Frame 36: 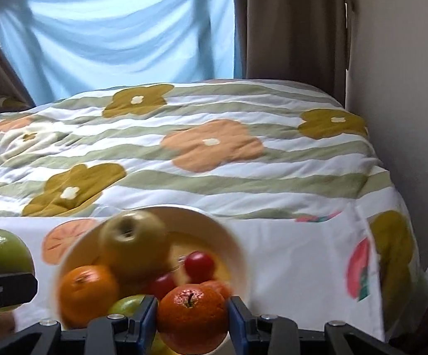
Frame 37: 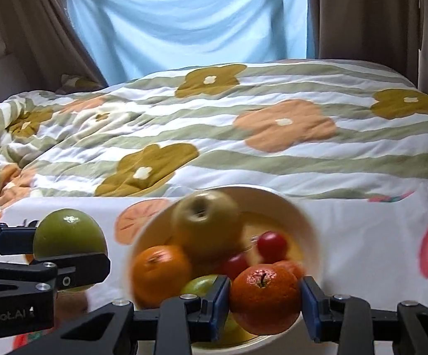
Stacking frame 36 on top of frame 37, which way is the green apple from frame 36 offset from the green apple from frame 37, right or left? left
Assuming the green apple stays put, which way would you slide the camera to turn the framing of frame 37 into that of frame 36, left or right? right
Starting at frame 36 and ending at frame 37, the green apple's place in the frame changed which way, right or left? right
